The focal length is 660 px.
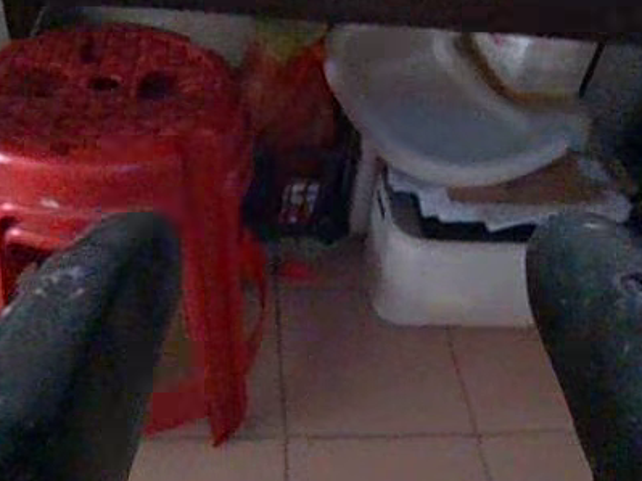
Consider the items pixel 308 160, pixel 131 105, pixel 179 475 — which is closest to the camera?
pixel 131 105

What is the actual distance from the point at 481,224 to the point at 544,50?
301 millimetres

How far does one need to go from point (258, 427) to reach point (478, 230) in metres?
0.402

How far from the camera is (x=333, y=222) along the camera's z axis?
1.124 m

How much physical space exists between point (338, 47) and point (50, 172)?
569 millimetres

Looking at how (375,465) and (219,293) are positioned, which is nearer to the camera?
(219,293)

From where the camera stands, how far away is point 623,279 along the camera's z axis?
8.0 centimetres

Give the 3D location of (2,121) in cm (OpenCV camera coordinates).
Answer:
(-29.5, -11.0, 59.5)

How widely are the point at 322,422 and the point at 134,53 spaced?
54.2 centimetres

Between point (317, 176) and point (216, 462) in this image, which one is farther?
point (317, 176)

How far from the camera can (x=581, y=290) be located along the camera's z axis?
8.5cm

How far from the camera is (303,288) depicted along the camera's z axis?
1.065 m

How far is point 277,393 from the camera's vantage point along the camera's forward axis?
935mm

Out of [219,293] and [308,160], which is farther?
[308,160]

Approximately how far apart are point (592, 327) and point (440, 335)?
3.209 feet

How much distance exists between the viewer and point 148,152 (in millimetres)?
589

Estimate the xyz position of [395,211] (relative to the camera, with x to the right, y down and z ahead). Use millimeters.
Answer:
(102, -40, 907)

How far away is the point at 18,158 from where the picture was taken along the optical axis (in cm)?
57.1

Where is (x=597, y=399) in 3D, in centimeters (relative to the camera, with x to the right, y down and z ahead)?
(3.3, 1.9, 7.8)

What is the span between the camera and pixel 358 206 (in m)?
1.066

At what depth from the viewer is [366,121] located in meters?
0.931

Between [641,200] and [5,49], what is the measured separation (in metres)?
0.922

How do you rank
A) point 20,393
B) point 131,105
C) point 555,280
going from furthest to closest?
1. point 131,105
2. point 555,280
3. point 20,393
